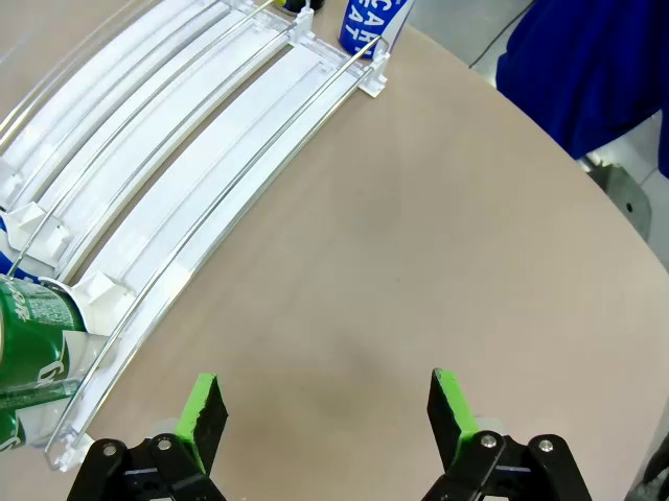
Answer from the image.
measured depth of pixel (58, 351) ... 136 millimetres.
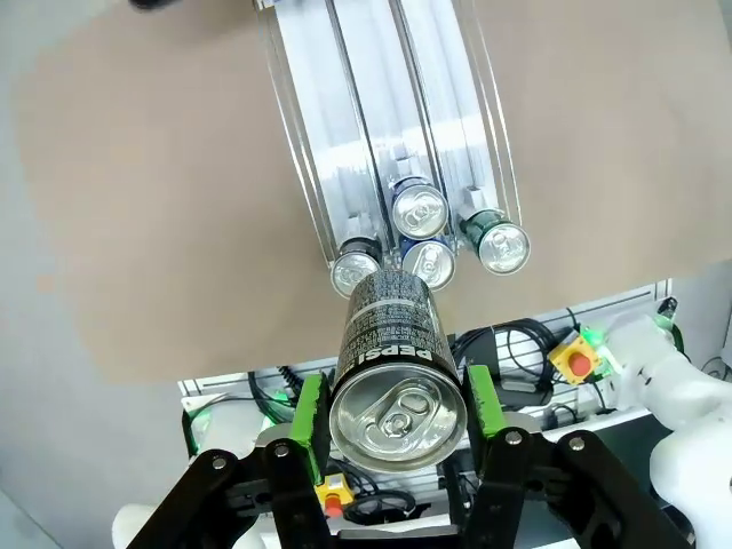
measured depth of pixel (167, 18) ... 438 millimetres.
